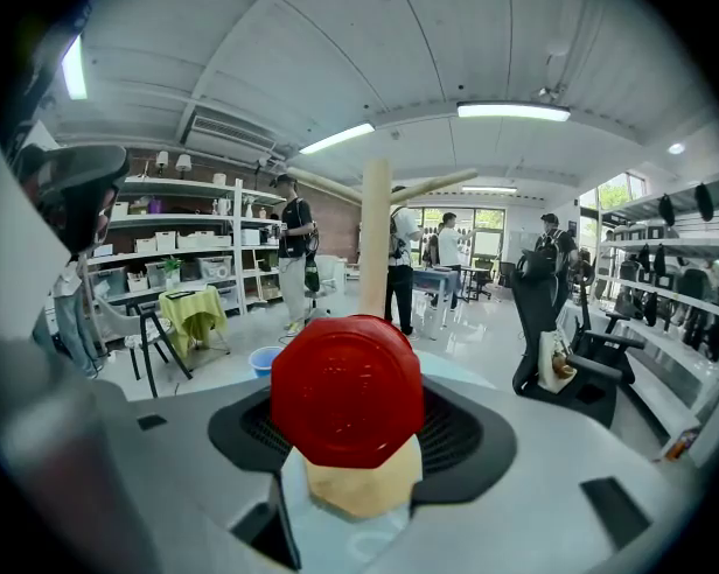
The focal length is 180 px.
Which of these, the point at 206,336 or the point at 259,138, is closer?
the point at 206,336

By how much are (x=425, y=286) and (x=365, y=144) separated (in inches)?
108.84

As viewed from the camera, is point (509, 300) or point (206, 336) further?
point (509, 300)

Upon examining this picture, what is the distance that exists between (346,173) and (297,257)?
3419 mm

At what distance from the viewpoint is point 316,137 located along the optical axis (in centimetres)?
247.7

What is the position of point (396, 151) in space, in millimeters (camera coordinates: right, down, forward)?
(699, -2601, 2863)

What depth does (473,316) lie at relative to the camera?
2899mm

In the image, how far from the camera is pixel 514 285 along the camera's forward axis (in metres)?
0.726

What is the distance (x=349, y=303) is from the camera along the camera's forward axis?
3372mm

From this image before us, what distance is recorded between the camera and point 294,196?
66.76 inches

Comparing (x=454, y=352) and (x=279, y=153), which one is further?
(x=279, y=153)

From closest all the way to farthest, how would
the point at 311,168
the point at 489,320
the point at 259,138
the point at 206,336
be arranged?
the point at 206,336
the point at 259,138
the point at 489,320
the point at 311,168

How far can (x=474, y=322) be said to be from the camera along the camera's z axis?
264.2cm

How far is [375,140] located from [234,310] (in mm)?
3851

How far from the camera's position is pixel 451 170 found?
3251 mm

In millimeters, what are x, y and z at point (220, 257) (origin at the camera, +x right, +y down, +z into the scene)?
(-1917, -411, 2057)

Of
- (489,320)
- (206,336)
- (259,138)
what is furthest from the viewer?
(489,320)

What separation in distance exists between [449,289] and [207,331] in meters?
2.751

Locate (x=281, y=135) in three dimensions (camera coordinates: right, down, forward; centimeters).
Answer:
(-128.5, -250.3, 226.6)

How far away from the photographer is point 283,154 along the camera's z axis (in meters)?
2.876

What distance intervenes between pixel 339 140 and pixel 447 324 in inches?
125.34

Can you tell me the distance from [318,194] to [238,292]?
3.354 metres

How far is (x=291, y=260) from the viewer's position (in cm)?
182.1
